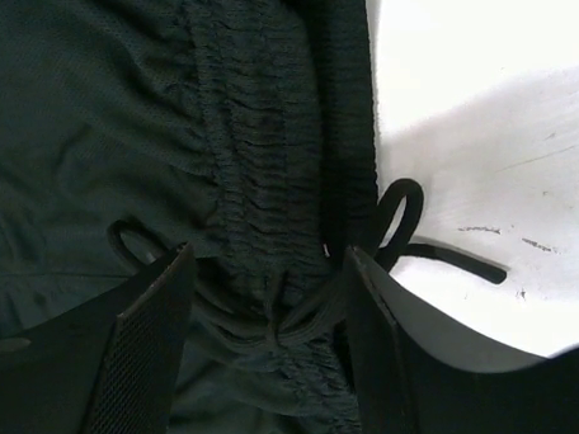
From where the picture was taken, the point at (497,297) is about twenty-one centimetres away.
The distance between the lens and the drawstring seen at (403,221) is twenty centimetres.
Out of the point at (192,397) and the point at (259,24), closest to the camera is the point at (259,24).
